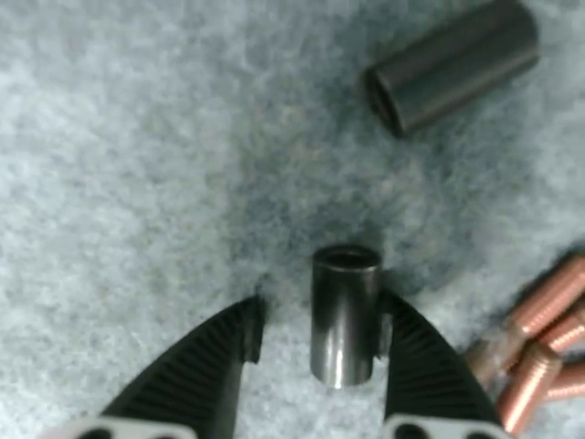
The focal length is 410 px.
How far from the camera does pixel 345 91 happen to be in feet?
0.315

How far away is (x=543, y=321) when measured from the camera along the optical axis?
11.6cm

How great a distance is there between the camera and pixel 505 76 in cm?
8.9

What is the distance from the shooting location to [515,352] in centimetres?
12.0

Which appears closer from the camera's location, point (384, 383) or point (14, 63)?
point (14, 63)

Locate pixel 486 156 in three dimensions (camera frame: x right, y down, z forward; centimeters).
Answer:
(4.6, -1.6, 10.3)

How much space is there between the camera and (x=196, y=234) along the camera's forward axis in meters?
0.107

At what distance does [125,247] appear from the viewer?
108 millimetres

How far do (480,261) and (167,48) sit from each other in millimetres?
95

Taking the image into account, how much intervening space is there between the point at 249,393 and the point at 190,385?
0.045 m

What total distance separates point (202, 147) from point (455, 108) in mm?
59

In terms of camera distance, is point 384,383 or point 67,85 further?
point 384,383

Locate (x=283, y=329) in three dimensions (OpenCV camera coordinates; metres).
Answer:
(-0.006, 0.032, 0.119)

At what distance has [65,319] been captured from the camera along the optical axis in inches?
4.48

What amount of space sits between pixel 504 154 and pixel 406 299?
47 mm

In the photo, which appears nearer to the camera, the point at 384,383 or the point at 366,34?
the point at 366,34

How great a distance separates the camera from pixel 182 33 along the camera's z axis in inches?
3.58
